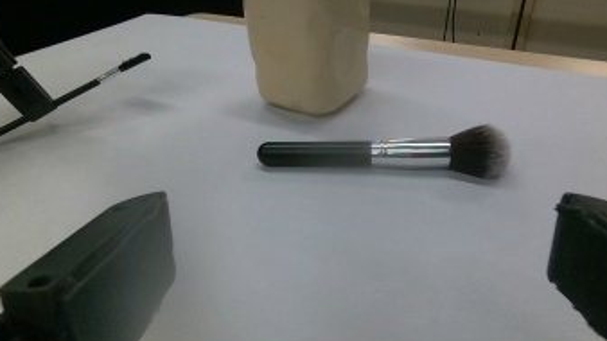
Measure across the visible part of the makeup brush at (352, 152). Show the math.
Physical span ~ 16.2 cm
Opposite edges: (257, 152), (509, 152)
Span in pixels = 509 - 257 = 252 px
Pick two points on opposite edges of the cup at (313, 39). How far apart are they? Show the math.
Physical span ~ 9.4 cm
Opposite edges: (250, 39), (367, 39)
Span in pixels = 367 - 250 = 117 px
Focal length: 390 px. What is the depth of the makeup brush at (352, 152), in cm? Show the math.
Depth = focal length * physical span / span in pixels = 390 * 16.2 / 252 = 25.1 cm
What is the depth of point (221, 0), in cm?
133.3
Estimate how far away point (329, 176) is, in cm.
26.1
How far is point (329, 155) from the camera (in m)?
0.261
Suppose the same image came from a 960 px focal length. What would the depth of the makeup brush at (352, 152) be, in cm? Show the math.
Depth = focal length * physical span / span in pixels = 960 * 16.2 / 252 = 61.7 cm
